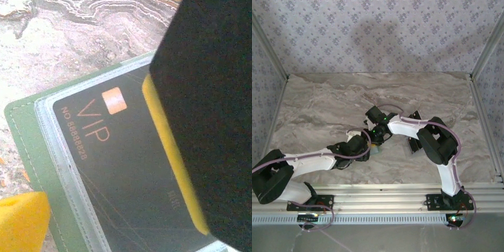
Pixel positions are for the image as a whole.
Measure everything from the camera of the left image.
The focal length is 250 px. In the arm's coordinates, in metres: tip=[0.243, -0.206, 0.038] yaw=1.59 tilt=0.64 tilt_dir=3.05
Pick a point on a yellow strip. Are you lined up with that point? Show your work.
Yellow strip: at (171, 151)
Spot straight below the gripper: (156, 199)
Gap right in the picture ≈ -0.001 m
Gap up in the picture ≈ 0.019 m
Picture right, in the arm's axes = (cos(yaw), sin(yaw)) = (cos(1.59), sin(1.59)) = (-0.019, 1.000)
Picture up, in the arm's axes = (-sin(yaw), cos(yaw)) = (-1.000, -0.019)
Move = gap right × picture right + gap up × picture up = -0.001 × (-0.019, 1.000) + 0.019 × (-1.000, -0.019) = (-0.019, -0.001) m
Goal = tip + move = (0.243, -0.206) + (-0.019, -0.001) = (0.224, -0.207) m
Length of the move = √((-0.019)² + (-0.001)²) = 0.019 m
Lined up (within 0.02 m)? 0.019 < 0.02, so yes
